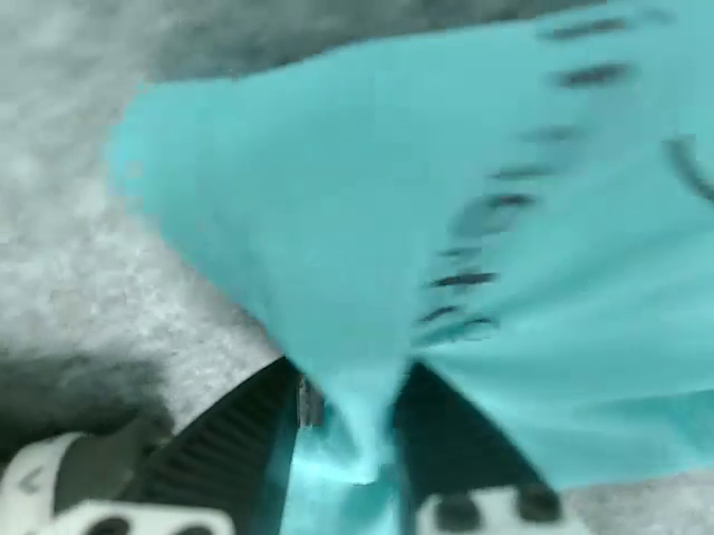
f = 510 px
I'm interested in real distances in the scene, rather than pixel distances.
Q: distance between point (526, 513) and point (503, 467)?
Roughly 1.2 centimetres.
distance camera point (526, 513)
Close to 7.5 centimetres.
Find the distance between point (503, 467) and the camera.
About 8.7 centimetres from the camera.
